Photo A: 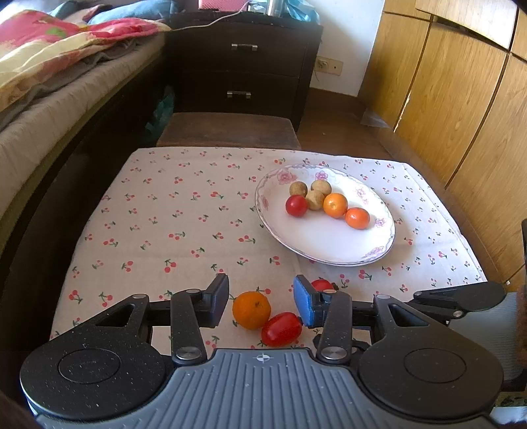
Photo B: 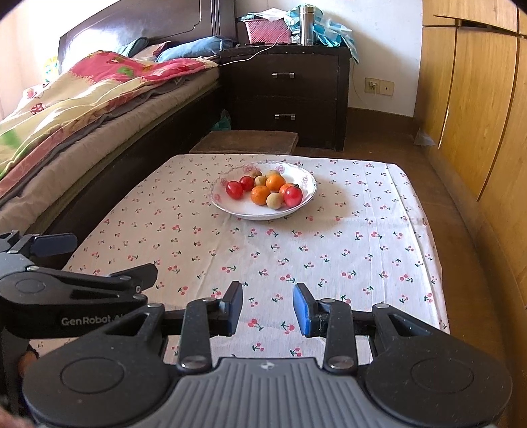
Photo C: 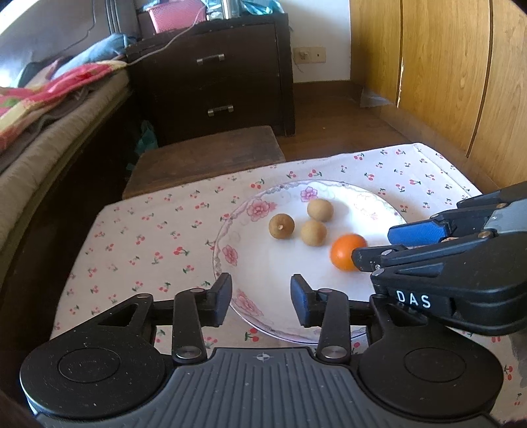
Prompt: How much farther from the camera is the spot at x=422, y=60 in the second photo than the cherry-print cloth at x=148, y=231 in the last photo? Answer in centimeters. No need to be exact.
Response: 67 centimeters

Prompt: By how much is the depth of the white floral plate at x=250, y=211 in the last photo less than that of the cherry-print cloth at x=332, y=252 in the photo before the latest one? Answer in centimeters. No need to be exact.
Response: 8 centimeters

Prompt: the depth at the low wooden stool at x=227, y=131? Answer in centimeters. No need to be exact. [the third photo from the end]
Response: 47 centimeters

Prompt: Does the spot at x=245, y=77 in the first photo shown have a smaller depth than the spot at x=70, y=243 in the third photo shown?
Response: No

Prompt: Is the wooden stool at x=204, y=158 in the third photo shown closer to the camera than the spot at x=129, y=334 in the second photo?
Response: No

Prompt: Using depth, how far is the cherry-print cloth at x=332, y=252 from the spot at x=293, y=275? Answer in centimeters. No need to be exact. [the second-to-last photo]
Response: 7 centimeters

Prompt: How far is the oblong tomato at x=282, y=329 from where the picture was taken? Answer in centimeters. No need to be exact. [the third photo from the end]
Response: 19 centimeters

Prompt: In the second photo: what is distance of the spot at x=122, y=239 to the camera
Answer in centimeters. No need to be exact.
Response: 38 centimeters

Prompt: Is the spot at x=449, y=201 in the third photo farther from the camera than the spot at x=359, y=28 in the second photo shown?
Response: No

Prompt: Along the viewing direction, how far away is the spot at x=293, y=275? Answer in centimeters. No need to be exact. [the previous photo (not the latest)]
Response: 31 centimeters

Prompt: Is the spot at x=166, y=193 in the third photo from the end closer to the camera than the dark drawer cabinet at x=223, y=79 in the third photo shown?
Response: Yes

